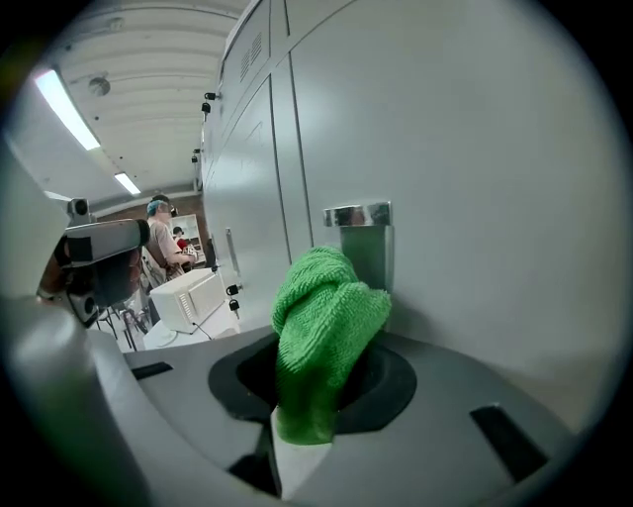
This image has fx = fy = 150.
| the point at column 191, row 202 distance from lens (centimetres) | 338.7 |
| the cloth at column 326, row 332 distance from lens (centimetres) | 6.1 |
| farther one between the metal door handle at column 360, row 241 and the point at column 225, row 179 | point at column 225, row 179 |
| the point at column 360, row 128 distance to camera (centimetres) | 6.4 |
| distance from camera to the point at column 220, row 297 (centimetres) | 96.0 |
